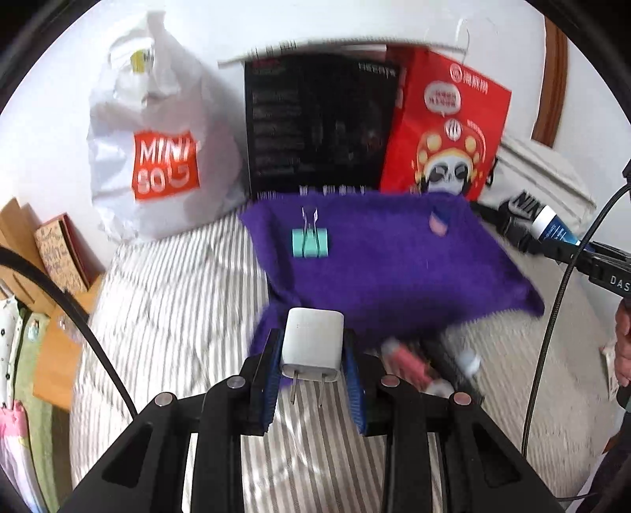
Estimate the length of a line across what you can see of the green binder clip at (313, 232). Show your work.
True size ≈ 4.1 cm
Edges: (291, 233), (326, 232)
Apparent size = √((326 − 291)² + (233 − 232)²) = 35 px
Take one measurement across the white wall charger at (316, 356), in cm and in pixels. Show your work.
True size ≈ 2.5 cm
Edges: (281, 354), (341, 359)
Apparent size = √((341 − 281)² + (359 − 354)²) = 60 px
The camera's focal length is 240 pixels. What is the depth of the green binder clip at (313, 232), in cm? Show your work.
Depth = focal length × true size / apparent size = 240 × 4.1 / 35 = 28.1 cm
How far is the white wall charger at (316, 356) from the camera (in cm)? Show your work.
Depth = focal length × true size / apparent size = 240 × 2.5 / 60 = 10.0 cm
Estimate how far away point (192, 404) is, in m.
0.067
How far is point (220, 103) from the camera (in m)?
0.227
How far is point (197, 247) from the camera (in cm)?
29.5
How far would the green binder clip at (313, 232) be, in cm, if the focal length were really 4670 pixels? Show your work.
Depth = focal length × true size / apparent size = 4670 × 4.1 / 35 = 547.1 cm
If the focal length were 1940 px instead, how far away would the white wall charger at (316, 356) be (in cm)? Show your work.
Depth = focal length × true size / apparent size = 1940 × 2.5 / 60 = 80.8 cm
